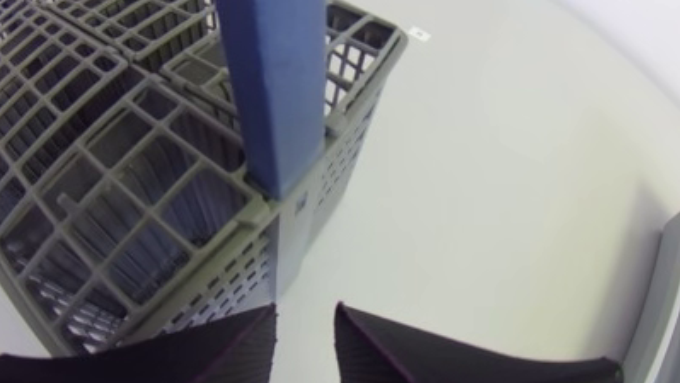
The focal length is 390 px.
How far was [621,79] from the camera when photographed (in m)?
0.37

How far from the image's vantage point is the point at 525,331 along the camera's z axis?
20.8 cm

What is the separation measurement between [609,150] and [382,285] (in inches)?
10.50

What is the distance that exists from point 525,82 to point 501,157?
10.6 centimetres

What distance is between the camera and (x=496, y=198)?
0.825ft

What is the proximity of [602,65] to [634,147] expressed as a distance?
12.4 cm

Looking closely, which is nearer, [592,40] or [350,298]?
[350,298]

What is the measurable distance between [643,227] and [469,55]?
22.3cm

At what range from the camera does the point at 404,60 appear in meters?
0.30

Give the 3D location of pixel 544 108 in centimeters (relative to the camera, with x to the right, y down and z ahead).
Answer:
(18.4, -7.6, 30.8)

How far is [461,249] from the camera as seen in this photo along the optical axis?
0.23m

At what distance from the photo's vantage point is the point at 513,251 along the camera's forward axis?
234mm

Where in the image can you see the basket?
(106, 147)

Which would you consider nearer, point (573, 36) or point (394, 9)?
point (394, 9)

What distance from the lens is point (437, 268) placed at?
22.0cm

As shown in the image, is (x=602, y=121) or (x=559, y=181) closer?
(x=559, y=181)

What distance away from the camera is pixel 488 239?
0.771 ft

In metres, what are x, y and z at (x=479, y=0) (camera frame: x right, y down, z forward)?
(0.161, -0.216, 0.382)
